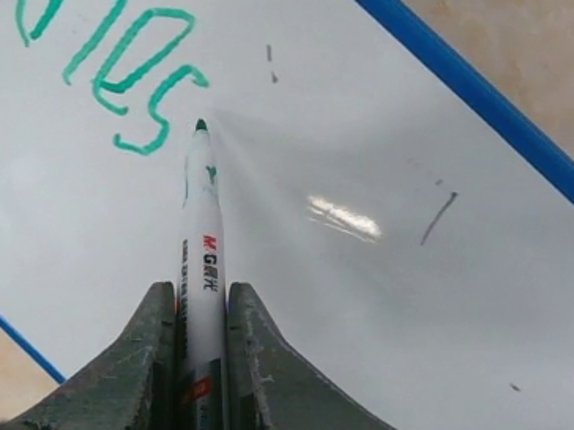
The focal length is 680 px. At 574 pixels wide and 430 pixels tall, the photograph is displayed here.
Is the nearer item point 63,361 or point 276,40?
point 276,40

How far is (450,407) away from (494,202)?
0.070 metres

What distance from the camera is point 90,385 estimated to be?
0.087 m

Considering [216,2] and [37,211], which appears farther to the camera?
[37,211]

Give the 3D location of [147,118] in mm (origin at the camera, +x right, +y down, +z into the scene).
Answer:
(-42, -29, 200)

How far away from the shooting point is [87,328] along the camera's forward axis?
25.9 cm

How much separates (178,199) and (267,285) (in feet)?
0.125

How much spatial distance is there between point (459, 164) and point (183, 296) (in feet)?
0.256

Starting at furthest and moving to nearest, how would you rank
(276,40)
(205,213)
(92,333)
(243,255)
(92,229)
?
1. (92,333)
2. (92,229)
3. (243,255)
4. (276,40)
5. (205,213)

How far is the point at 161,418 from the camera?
77 mm

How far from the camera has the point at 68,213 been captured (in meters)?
0.233

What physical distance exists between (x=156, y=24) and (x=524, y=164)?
0.101 meters

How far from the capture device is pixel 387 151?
17.4 centimetres

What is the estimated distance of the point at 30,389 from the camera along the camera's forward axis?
0.312 meters

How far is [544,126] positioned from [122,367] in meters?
0.283

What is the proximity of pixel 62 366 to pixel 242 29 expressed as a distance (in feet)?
0.565

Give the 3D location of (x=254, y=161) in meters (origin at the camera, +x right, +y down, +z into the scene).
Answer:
(-0.010, -0.015, 0.192)

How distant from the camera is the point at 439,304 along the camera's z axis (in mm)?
190

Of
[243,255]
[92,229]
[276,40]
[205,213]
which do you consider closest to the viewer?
[205,213]

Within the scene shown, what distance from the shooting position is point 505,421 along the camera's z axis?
0.659ft

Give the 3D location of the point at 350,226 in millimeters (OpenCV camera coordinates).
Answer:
(17, 3, 189)

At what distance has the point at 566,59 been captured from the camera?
0.329m

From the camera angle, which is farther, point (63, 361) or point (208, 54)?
point (63, 361)
